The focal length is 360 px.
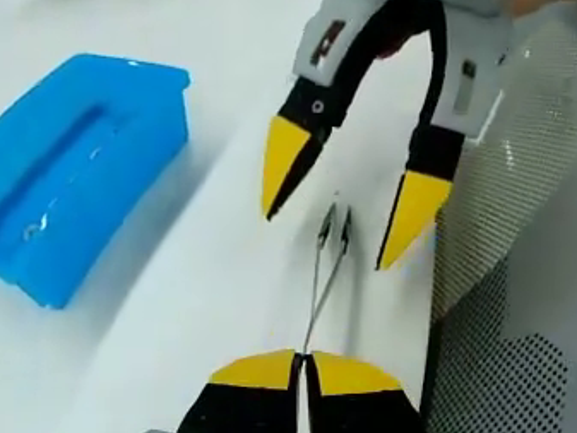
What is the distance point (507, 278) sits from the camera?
0.200 m

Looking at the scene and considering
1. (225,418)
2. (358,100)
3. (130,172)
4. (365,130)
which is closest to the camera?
(225,418)

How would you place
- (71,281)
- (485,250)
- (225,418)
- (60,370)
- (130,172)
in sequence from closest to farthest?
(225,418), (60,370), (71,281), (130,172), (485,250)

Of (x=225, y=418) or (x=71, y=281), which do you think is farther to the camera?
(x=71, y=281)

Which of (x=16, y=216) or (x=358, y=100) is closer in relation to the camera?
(x=16, y=216)

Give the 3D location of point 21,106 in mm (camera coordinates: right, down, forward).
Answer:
(-192, -71, 197)

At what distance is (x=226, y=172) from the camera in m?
0.235

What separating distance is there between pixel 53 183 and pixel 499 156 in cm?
32.8

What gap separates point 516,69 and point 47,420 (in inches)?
15.83

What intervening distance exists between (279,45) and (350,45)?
0.225 metres

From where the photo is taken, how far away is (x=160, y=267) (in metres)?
0.190

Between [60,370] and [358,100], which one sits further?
[358,100]

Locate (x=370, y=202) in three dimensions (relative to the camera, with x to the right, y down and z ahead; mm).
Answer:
(52, -8, 223)

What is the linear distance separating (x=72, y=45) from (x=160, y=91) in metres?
0.249

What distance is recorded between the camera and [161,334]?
0.550 ft

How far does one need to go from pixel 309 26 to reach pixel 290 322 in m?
0.145

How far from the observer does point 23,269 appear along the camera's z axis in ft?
0.435

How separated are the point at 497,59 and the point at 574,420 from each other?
0.580 feet

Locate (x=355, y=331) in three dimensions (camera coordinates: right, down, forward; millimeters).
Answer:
(33, 58, 173)

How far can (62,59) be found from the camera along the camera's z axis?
33.2 centimetres

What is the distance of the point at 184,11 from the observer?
0.404 m

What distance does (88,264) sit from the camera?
18.1 cm

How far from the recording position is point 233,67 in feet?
1.030
